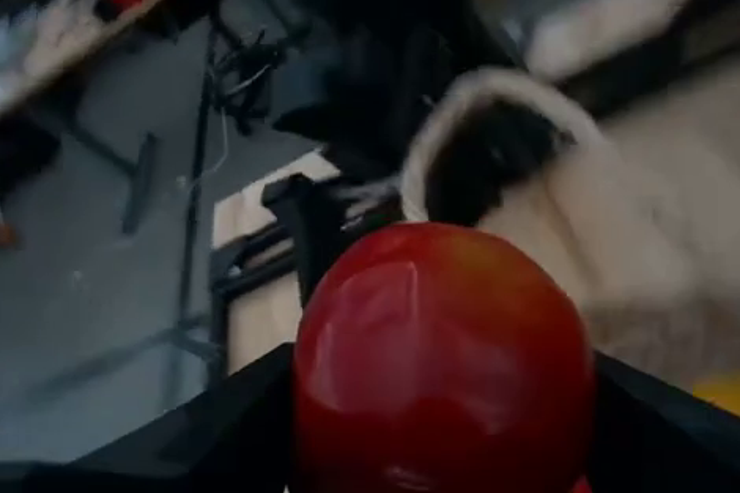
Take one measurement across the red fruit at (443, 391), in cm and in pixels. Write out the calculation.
True size: about 5.0 cm
Edges: (295, 388), (593, 396)
Size in pixels = sqrt((593 - 295)^2 + (396 - 388)^2) = 298 px
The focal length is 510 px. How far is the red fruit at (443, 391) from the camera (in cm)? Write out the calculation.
Depth = focal length * true size / size in pixels = 510 * 5.0 / 298 = 8.6 cm
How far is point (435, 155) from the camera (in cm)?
27.8
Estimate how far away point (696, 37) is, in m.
0.455
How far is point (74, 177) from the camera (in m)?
3.311
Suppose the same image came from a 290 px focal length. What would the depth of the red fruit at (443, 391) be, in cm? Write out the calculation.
Depth = focal length * true size / size in pixels = 290 * 5.0 / 298 = 4.9 cm
